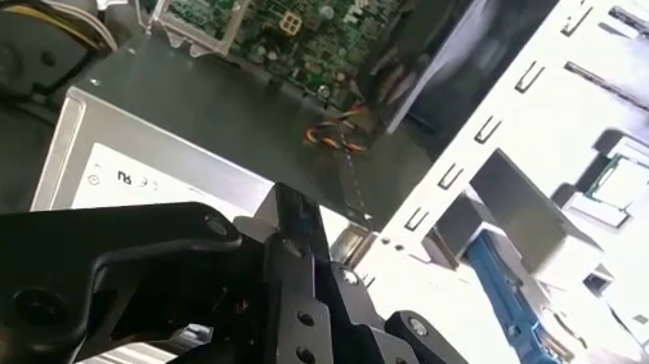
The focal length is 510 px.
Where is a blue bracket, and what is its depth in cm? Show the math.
Location: (519, 320)
Opposite edges: (495, 316), (525, 301)
Apparent span = sqrt((525 - 495)**2 + (316 - 301)**2) = 34 px
Actual span ~ 2.0 cm
Distance from the camera = focal length * actual span / apparent span = 510 * 2.0 / 34 = 30.0 cm
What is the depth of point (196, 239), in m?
0.101
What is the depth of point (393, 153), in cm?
24.7
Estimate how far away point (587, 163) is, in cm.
37.3
